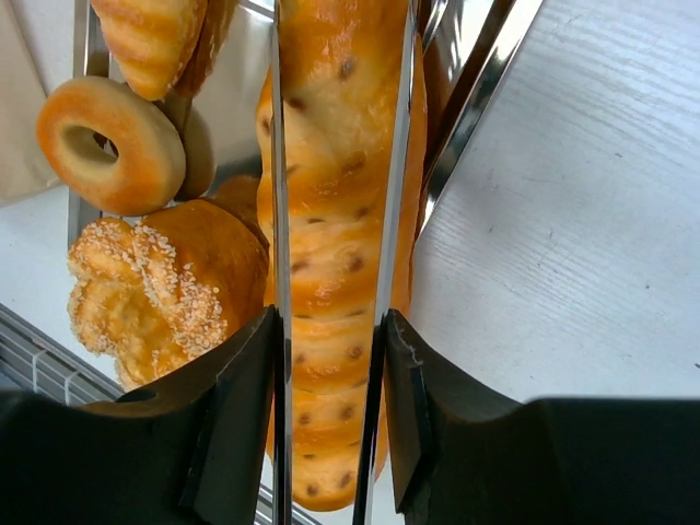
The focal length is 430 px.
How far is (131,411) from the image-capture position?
5.8 cm

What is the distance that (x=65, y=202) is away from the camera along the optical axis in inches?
14.05

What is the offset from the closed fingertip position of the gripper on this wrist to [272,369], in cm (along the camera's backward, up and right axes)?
(2.6, -1.2, -1.6)

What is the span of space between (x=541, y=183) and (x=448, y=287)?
0.255 ft

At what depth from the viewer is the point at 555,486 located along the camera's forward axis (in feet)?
0.101

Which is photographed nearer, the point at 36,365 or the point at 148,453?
the point at 148,453

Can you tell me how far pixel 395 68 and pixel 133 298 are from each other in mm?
212

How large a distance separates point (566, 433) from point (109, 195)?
303 mm

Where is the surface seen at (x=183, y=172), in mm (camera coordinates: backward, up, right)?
(-288, 65, -113)

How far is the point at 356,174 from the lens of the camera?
191 millimetres

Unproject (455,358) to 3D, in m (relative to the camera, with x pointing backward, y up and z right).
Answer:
(-0.272, -0.057, 0.067)

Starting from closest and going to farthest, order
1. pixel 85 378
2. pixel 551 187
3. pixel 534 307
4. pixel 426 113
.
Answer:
1. pixel 426 113
2. pixel 551 187
3. pixel 534 307
4. pixel 85 378

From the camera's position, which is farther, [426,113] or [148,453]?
[426,113]

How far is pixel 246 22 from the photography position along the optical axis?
242mm

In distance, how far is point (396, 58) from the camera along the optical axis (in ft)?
0.566

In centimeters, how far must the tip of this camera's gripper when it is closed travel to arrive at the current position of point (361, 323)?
7.4

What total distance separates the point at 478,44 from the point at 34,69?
0.299 m

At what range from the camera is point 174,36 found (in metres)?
0.236

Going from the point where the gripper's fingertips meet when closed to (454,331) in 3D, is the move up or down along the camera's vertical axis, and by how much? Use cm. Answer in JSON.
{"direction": "down", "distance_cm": 2.2}

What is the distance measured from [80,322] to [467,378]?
0.256m

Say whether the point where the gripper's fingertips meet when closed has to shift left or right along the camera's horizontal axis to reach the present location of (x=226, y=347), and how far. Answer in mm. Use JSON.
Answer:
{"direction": "left", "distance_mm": 24}

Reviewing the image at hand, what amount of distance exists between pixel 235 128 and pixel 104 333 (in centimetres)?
15.2

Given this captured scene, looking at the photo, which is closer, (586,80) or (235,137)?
(586,80)

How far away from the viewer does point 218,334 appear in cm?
24.0

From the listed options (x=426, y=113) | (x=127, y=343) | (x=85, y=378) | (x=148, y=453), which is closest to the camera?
(x=148, y=453)

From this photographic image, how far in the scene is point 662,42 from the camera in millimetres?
178

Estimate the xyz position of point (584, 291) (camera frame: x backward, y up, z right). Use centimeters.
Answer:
(-22.7, -1.2, 12.5)
